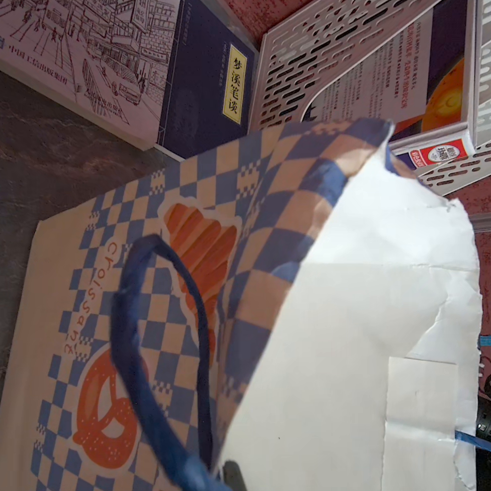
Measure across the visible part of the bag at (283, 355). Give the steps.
True size: about 36.1 cm
Endpoints: (10, 355), (477, 355)
Size in pixels = 477 - 10 = 467 px
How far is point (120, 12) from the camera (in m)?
0.322
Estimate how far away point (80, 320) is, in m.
0.202
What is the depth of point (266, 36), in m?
0.490
